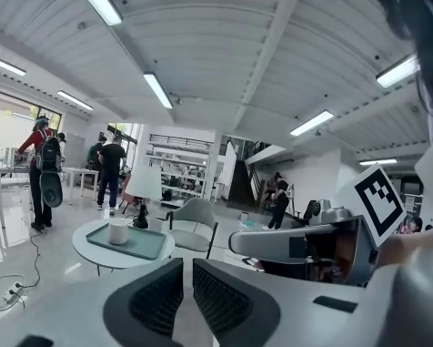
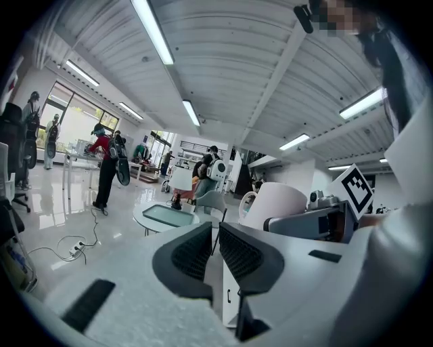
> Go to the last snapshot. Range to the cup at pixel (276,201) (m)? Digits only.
0.12
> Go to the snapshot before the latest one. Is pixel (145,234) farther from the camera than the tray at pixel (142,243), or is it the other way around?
pixel (145,234)
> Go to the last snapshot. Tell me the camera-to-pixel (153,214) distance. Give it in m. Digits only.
0.60
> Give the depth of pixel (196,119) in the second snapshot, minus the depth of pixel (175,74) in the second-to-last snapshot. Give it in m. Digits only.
0.51
